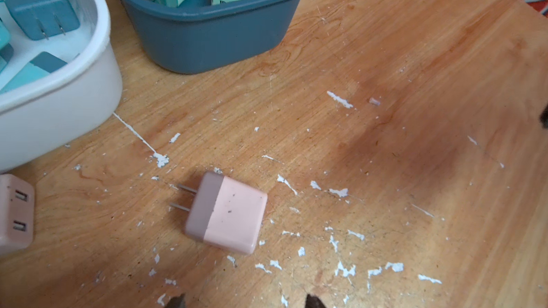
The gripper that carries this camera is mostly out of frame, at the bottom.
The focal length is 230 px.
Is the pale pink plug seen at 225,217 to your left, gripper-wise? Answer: Yes.
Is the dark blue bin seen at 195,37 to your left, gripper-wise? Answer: Yes.
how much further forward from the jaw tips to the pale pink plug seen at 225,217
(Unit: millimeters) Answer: 55
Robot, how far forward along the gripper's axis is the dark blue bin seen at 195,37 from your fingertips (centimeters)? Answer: 12.9
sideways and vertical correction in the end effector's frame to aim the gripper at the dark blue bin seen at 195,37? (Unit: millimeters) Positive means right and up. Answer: [-33, 95]
